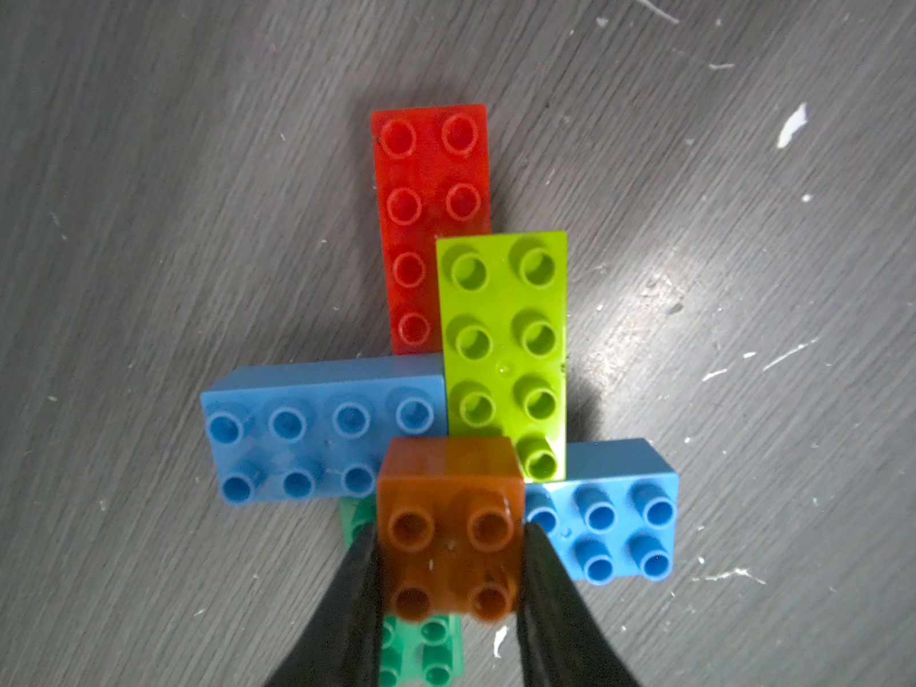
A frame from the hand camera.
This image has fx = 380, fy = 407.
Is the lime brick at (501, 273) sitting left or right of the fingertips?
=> right
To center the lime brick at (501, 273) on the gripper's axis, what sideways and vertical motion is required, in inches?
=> right 0.5in, up 2.4in
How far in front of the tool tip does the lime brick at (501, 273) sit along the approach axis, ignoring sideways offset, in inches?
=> 0.7in
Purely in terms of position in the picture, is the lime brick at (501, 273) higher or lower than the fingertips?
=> higher
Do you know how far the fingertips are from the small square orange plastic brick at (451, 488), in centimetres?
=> 2.9cm
